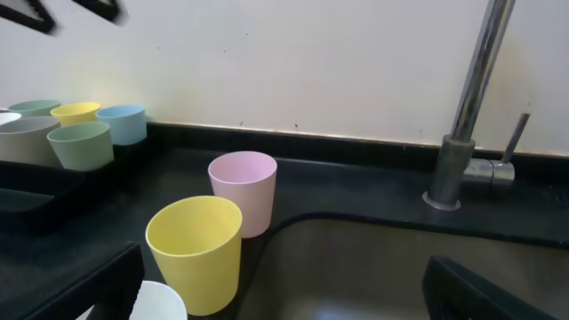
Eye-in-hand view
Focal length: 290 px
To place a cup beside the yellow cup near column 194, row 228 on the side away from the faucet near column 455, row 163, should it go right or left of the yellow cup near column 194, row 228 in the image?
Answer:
left
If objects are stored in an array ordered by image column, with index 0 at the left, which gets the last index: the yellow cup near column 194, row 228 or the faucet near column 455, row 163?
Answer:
the faucet
